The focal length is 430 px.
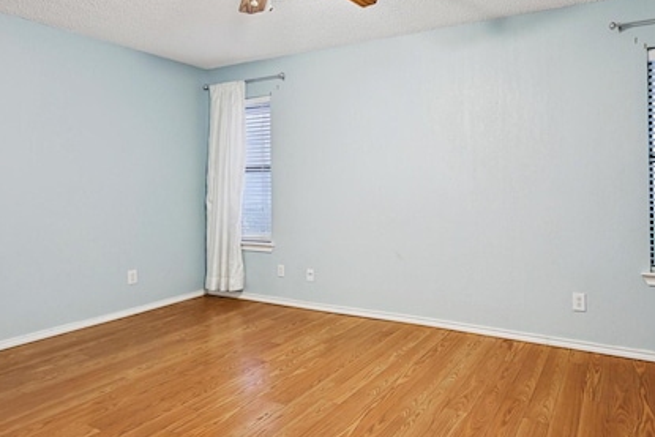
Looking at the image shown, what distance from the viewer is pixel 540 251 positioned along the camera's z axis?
300cm

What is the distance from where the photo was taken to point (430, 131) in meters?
3.46

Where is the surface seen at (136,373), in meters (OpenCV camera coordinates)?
(-1.17, 0.97, 2.95)

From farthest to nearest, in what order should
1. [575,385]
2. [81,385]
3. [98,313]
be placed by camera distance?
[98,313]
[81,385]
[575,385]

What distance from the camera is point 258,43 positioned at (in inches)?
153

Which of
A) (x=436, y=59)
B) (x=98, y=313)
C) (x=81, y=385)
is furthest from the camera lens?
(x=98, y=313)

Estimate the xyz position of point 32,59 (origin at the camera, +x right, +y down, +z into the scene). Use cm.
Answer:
(-222, -123, 359)

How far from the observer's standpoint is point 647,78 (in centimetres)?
255

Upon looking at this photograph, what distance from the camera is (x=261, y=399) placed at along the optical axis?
2470 millimetres

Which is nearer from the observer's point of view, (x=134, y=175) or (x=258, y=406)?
(x=258, y=406)

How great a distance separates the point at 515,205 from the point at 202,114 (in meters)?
3.44

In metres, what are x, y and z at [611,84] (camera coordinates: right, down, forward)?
(1.95, -0.92, 2.67)

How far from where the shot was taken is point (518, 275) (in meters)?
3.11

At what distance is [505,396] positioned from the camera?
2.31 meters

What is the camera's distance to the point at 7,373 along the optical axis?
3087mm

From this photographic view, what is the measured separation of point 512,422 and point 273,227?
9.61 ft

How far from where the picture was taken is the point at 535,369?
261cm

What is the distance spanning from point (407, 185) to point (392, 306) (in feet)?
3.52

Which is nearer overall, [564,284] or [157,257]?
[564,284]

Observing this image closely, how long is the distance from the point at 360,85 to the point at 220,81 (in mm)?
1744

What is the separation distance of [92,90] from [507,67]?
3469 millimetres

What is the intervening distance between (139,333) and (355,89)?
8.94 feet

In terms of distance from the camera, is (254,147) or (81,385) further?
(254,147)
